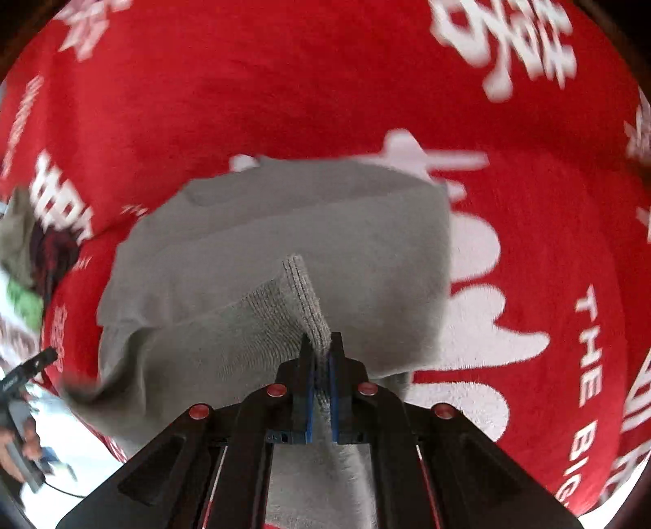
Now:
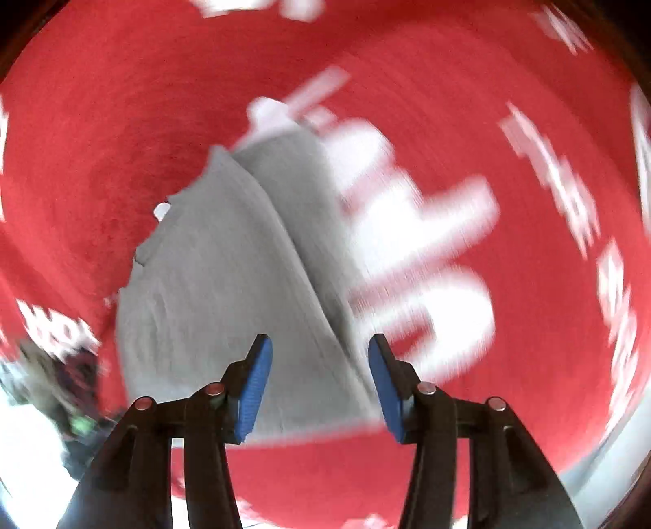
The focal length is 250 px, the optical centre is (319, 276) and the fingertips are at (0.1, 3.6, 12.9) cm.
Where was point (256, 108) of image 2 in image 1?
[397, 135]
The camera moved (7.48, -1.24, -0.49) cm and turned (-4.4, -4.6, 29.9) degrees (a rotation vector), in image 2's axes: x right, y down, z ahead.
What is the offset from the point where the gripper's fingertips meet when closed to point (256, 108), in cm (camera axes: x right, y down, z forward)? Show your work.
Same point in image 1: (397, 135)
Lens distortion: too large to triangulate
Depth by eye ~ 20.8 cm
Right of the camera ~ -6.5 cm
Down from the camera ~ -17.3 cm
From the fingertips = (right, down, depth) - fingertips = (-6.5, -17.3, 20.8) - (0.1, 3.6, 12.9) = (-6.6, -20.9, 7.9) cm
Between the fingers? no
